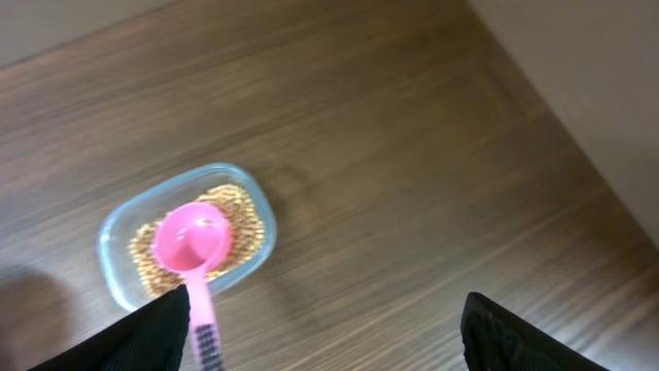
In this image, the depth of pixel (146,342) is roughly 0.07 m.
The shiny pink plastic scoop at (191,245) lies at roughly 0.34 m from the camera.
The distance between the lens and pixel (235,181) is 0.36 m.
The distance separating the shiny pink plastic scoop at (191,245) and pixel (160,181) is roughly 0.11 m.
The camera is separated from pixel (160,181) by 0.41 m.
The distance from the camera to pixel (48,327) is 0.36 m.
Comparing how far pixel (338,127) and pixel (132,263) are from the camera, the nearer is pixel (132,263).
